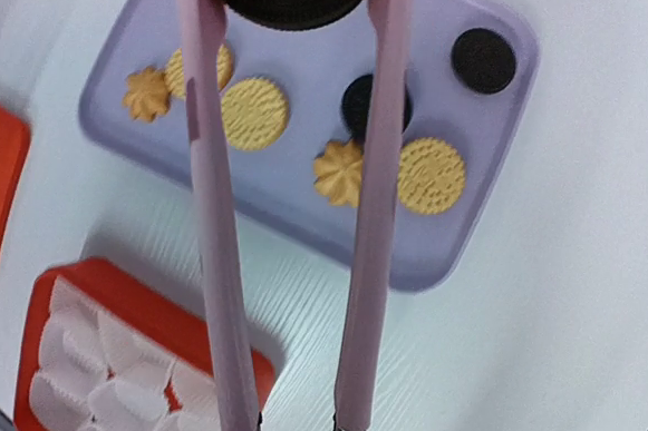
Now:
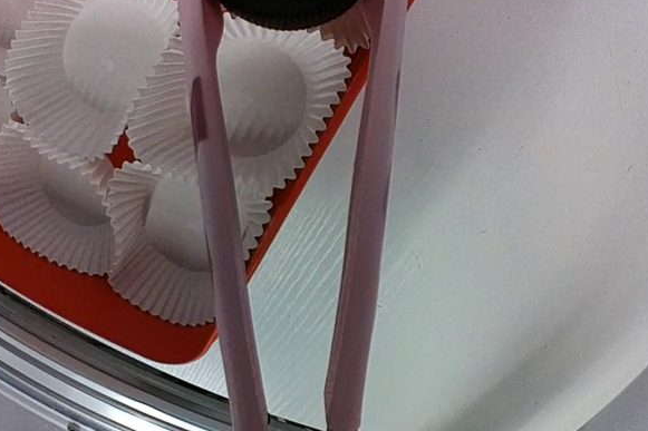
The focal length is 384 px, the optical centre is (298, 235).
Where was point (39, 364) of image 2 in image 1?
out of view
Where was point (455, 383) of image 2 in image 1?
out of view
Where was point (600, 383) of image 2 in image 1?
out of view
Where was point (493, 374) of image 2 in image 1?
out of view
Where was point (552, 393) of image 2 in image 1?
out of view
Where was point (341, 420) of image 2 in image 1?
on the gripper
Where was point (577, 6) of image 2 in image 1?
[395, 380]
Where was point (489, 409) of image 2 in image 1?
out of view
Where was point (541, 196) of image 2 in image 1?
out of view
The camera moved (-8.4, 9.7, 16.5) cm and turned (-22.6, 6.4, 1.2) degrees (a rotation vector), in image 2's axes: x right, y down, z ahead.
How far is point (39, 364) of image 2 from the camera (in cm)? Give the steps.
Same point in image 1: out of view, so can't triangulate
Estimated depth: about 21.7 cm
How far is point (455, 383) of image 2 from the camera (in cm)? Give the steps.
Same point in image 1: out of view, so can't triangulate
Estimated depth: about 22.2 cm
